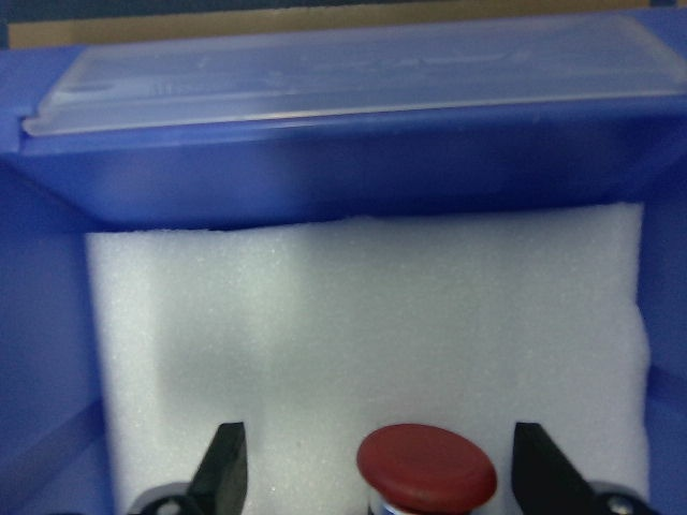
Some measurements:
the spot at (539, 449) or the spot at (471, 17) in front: the spot at (539, 449)
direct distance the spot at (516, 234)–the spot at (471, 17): 8.1 centimeters
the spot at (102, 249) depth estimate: 15.3 centimeters
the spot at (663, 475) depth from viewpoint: 15.2 centimeters
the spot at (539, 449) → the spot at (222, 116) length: 12.0 centimeters
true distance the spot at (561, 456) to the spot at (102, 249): 14.3 centimeters
